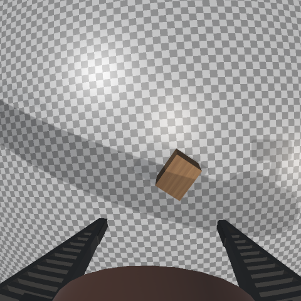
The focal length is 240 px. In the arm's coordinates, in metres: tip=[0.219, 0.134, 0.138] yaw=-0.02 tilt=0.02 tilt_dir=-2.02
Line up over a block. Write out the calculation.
Block: at (178, 175)
Where the gripper would land: (167, 153)
Error right in the picture ~ 0.016 m
Error up in the picture ~ -0.022 m
Picture right, in the arm's axes = (cos(yaw), sin(yaw)) = (cos(-0.02), sin(-0.02)) = (1.000, -0.020)
Picture up, in the arm's axes = (-sin(yaw), cos(yaw)) = (0.020, 1.000)
Move = error right * picture right + error up * picture up = 0.016 * (1.000, -0.020) + (-0.022) * (0.020, 1.000) = (0.016, -0.022) m
New position = tip + move = (0.219, 0.134) + (0.016, -0.022) = (0.235, 0.112) m
Distance to move = sqrt(0.016**2 + (-0.022)**2) = 0.027 m
Already lined up (within 0.02 m)? 0.027 >= 0.02, so no
